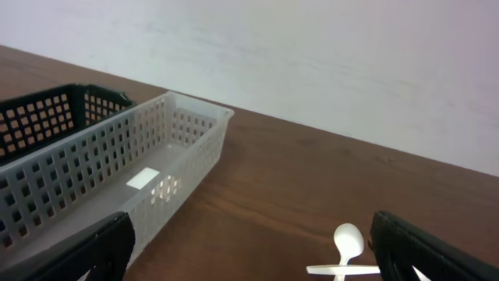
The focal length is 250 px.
Between saying the spoon @ [348, 240] is on the photo's right and saying it is on the photo's left, which is accurate, the second or the first?
The first

Hooking the spoon @ [348, 240] and towing it leftward across the picture would take it which way, toward the centre or away from the centre?
Toward the centre

